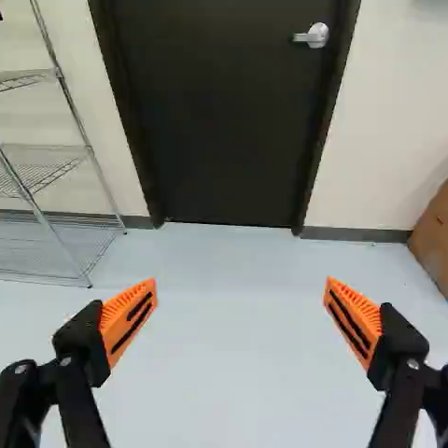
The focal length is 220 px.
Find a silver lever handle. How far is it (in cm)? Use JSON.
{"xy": [312, 35], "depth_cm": 84.1}
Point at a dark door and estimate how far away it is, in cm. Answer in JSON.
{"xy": [219, 112], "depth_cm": 106.8}
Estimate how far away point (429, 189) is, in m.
1.130
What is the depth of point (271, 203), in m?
1.371
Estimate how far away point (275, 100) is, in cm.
101.7
